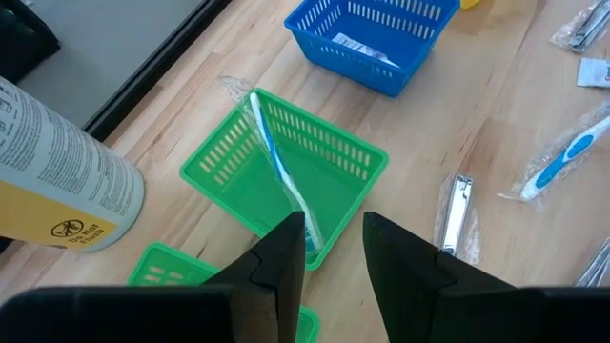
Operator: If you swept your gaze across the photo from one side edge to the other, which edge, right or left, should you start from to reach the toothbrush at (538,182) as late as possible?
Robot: left
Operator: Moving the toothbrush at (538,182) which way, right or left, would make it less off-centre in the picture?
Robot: left
